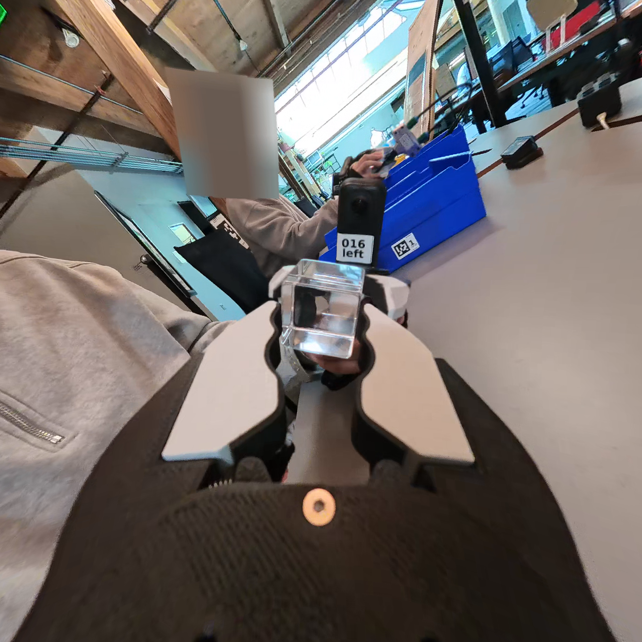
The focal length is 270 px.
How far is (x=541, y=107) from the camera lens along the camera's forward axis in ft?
11.811

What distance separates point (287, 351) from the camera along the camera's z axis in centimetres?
34.3

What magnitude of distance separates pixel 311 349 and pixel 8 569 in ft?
0.820

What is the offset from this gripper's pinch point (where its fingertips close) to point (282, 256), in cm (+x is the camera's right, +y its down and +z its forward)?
(-14.9, -23.9, 88.5)

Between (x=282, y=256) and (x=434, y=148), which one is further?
(x=282, y=256)

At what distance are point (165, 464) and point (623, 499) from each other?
0.189m

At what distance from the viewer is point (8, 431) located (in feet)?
0.707

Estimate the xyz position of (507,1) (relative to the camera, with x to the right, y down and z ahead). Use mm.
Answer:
(2884, -4947, 4175)

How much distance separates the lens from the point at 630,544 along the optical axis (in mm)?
112

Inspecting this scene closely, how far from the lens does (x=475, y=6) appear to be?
4356 millimetres

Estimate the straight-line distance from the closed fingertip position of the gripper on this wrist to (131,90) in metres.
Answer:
2.168

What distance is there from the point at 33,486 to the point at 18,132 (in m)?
4.808

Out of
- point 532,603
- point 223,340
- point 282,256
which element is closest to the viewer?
point 532,603

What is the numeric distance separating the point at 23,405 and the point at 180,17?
4866 millimetres

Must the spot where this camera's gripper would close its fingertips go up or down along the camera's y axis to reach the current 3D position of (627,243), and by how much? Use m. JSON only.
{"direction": "up", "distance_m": 0.059}

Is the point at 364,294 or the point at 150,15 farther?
the point at 150,15

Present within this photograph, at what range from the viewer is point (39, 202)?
3360 mm

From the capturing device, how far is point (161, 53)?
3286 mm

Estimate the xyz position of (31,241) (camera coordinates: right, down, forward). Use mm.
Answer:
(-3700, -1012, 3448)

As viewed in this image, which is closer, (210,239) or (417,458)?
(417,458)

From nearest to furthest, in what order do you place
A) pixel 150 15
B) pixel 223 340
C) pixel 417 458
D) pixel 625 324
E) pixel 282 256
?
pixel 417 458 → pixel 223 340 → pixel 625 324 → pixel 282 256 → pixel 150 15

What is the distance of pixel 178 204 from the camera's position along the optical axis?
487.3cm

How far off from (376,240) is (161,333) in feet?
0.997

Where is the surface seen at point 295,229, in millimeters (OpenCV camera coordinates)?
(-88, -319, 943)

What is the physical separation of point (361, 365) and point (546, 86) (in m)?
3.510

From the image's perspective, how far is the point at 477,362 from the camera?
0.749ft

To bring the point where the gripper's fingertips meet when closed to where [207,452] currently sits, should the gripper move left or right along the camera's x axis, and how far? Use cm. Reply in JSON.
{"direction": "left", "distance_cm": 2.6}
